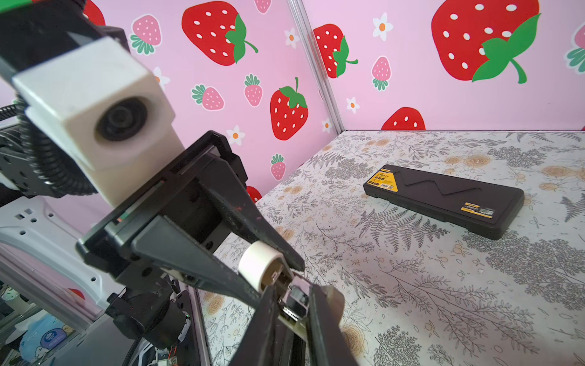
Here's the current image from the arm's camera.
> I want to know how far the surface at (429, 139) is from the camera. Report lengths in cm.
57.3
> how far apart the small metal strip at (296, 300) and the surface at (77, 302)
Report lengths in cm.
80.3
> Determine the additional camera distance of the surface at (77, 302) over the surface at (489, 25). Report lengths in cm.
16.5
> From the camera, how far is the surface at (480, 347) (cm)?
23.5
